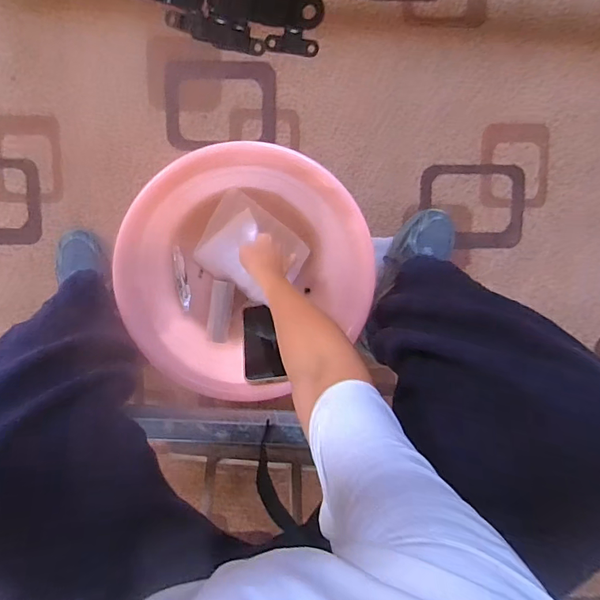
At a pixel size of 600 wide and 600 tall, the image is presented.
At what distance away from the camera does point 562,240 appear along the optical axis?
819 millimetres

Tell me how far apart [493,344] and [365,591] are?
0.25 metres

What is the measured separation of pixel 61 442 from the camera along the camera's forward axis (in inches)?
12.89

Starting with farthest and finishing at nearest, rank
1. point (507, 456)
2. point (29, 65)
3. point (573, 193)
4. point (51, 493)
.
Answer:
point (573, 193) → point (29, 65) → point (507, 456) → point (51, 493)

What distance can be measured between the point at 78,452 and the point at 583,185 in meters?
0.86

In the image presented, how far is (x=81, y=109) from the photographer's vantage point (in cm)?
65.0

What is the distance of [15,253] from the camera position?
66.8 centimetres

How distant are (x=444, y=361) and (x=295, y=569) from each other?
0.26 metres

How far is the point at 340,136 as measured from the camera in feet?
2.38

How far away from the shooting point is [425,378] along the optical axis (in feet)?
1.50

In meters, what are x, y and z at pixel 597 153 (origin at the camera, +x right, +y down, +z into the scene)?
(0.502, -0.254, 0.797)

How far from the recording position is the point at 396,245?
0.73 metres

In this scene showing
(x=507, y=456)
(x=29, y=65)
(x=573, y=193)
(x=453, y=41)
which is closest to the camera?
(x=507, y=456)

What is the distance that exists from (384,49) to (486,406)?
581 mm

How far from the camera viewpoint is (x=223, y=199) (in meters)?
0.69

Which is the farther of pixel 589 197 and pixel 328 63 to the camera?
pixel 589 197

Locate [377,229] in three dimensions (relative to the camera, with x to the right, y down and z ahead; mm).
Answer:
(128, -124, 760)

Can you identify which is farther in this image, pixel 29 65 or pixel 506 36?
pixel 506 36

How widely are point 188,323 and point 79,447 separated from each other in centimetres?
36.6

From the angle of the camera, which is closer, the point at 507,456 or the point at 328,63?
the point at 507,456

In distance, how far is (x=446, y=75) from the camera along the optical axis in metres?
0.72

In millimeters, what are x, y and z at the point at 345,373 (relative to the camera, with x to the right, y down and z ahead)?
(39, 66, 412)

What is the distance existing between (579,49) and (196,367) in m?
0.81
